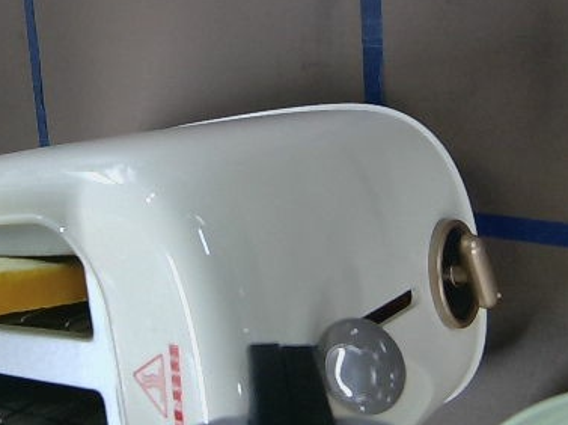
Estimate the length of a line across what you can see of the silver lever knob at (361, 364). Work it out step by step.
Actual size ≈ 2.4 cm
Edges: (347, 320), (377, 413)
Size in the image = sqrt((377 - 347)^2 + (413 - 320)^2) = 98 px
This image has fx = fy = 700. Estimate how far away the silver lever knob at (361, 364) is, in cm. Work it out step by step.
Distance from the camera = focal length * actual size / size in the image = 700 * 2.4 / 98 = 17.1 cm
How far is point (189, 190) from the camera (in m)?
0.187
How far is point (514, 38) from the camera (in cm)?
27.5
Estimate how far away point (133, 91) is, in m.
0.413
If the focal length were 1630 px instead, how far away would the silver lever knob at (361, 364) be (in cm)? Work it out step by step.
Distance from the camera = focal length * actual size / size in the image = 1630 * 2.4 / 98 = 39.9 cm
